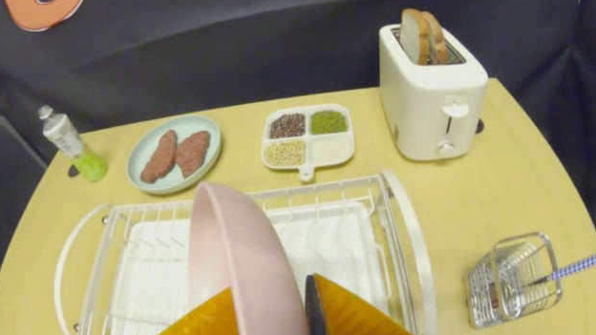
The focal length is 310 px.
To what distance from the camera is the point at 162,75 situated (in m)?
0.67

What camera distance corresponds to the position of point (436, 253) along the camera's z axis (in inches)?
14.24

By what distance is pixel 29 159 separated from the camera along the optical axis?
711 millimetres

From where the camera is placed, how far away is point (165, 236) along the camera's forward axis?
0.43 metres

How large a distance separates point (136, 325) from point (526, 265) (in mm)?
506

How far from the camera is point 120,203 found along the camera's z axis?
51.6 centimetres

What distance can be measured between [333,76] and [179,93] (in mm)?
386

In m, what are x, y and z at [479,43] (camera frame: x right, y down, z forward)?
(0.474, -0.360, 0.627)

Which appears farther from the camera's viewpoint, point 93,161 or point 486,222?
point 93,161

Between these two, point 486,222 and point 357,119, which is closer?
point 486,222

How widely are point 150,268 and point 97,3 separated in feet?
2.12

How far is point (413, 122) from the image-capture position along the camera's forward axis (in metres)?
0.42

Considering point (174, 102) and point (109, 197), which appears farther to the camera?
point (174, 102)

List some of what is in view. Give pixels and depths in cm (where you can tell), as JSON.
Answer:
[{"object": "pink plate", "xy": [244, 282]}, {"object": "small wire basket", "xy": [511, 281]}, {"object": "white wire dish rack", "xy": [402, 237]}, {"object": "wooden table", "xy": [506, 188], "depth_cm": 40.3}, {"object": "spoon", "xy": [587, 261]}]

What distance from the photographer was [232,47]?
0.63 meters

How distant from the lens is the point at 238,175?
52.7 cm

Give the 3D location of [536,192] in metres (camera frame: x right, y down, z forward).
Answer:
(0.386, 0.050, 0.384)

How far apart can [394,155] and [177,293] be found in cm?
41.6
